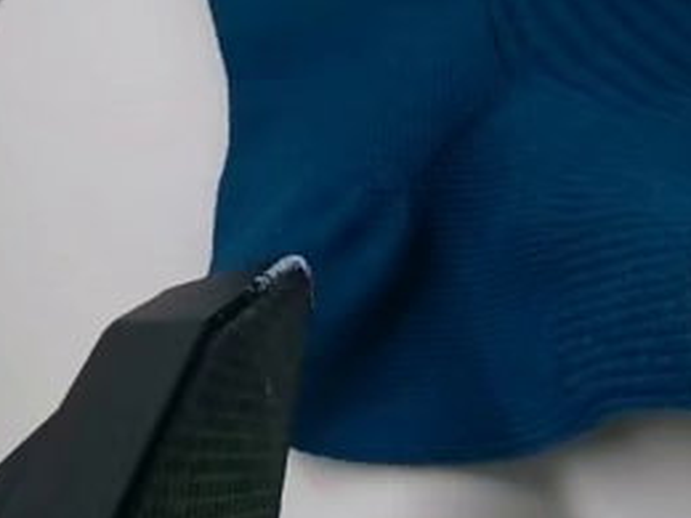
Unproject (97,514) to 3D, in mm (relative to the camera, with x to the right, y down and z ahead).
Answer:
(-14, 15, 65)

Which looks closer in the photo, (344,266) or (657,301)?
(657,301)

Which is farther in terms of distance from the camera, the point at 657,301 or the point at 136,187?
the point at 136,187

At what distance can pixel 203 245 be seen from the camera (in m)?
0.153

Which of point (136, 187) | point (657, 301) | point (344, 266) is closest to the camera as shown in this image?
point (657, 301)

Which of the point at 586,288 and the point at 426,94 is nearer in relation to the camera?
the point at 586,288

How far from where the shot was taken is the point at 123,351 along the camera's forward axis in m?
0.079

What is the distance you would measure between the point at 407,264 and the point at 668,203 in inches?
1.35

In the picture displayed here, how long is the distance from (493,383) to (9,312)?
0.256ft

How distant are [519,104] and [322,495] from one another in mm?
56

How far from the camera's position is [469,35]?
0.472 feet

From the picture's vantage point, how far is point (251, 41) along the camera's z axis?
16.4 cm

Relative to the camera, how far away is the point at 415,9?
14.9 centimetres

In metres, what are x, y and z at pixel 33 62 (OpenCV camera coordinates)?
(-0.052, -0.034, 0.186)

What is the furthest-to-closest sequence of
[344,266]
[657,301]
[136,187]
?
[136,187] > [344,266] > [657,301]

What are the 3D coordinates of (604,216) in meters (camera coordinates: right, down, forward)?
(0.031, -0.005, 0.123)

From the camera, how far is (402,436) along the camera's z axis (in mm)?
127

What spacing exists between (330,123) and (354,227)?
0.062 ft

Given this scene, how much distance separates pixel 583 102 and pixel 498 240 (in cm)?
2.2

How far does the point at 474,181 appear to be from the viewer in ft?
0.445

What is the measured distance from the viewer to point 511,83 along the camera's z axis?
139 millimetres

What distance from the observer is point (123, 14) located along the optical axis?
0.182 meters
